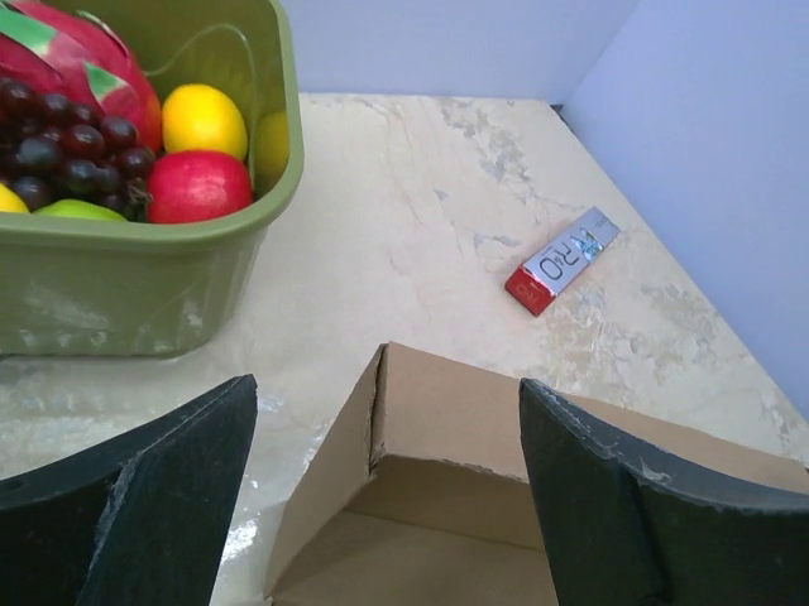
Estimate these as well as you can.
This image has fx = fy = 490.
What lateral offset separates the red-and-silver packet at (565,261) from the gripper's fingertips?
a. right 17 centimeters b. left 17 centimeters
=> a
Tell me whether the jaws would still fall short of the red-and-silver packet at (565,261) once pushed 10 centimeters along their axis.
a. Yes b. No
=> a
